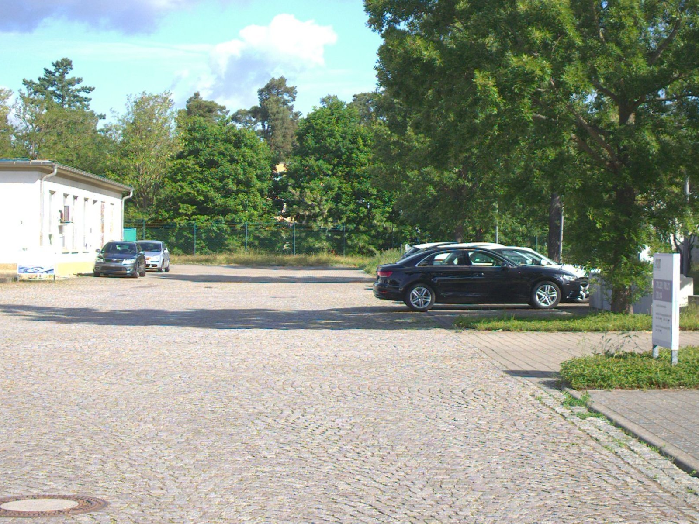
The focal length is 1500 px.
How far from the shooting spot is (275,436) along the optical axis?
11.9 metres

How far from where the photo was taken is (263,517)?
8474 millimetres

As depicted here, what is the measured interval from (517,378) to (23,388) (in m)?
5.52

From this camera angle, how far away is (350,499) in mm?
9175

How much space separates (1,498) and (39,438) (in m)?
2.71

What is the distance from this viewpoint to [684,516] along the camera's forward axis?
28.3ft

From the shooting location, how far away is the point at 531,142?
27549 millimetres

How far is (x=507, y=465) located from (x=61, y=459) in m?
3.18

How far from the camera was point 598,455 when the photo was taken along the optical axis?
11.0m

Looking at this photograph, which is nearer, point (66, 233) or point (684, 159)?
point (684, 159)

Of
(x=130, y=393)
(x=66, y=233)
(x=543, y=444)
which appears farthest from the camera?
(x=66, y=233)

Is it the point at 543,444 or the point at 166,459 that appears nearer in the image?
the point at 166,459

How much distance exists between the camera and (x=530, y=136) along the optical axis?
1079 inches

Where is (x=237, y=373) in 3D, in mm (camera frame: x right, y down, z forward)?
(-1320, 1310, 17691)

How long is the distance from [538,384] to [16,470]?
7583 mm

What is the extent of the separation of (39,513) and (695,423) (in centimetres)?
625

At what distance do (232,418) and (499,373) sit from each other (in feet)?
18.5

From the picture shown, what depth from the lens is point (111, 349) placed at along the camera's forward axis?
21110 millimetres

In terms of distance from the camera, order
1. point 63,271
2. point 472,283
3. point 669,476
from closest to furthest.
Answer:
point 669,476
point 472,283
point 63,271

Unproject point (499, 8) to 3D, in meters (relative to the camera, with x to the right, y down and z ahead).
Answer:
(2.51, -4.22, 25.16)

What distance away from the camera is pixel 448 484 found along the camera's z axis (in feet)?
31.5

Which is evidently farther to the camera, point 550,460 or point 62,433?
point 62,433

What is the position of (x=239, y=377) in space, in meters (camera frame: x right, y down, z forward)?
(-1.26, 1.31, 17.04)
